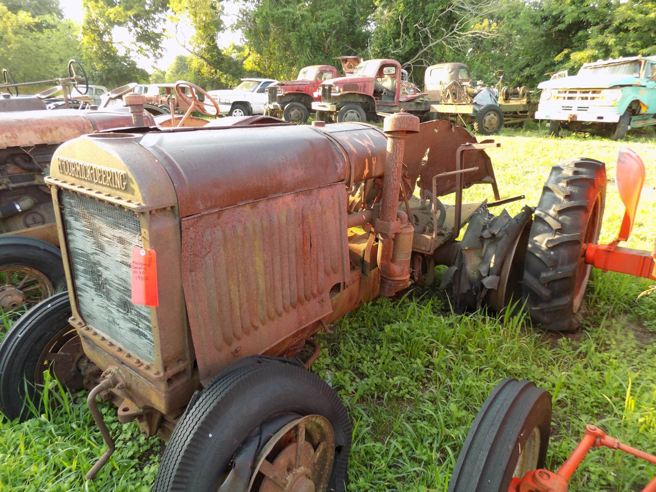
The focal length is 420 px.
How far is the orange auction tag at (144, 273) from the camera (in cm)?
136.4
